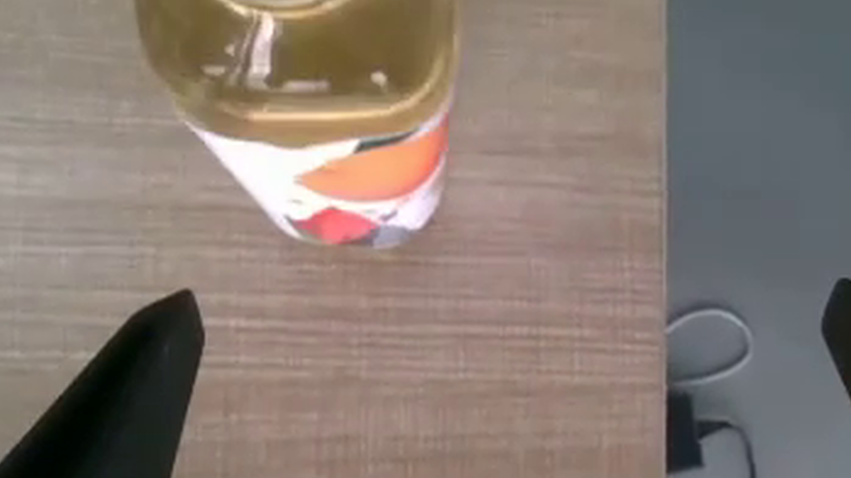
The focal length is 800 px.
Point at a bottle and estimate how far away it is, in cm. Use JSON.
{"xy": [298, 64], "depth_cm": 14.1}
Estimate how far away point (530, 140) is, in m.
0.297
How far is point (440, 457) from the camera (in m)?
0.286
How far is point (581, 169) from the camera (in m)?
0.297
